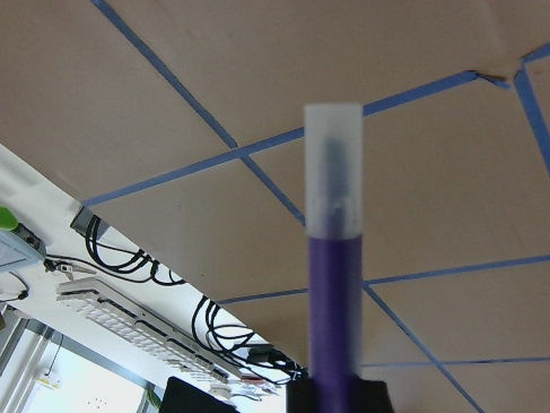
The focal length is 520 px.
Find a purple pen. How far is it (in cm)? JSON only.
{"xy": [334, 132], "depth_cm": 13.9}
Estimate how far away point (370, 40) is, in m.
0.35
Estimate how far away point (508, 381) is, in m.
0.78
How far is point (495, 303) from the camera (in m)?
0.60
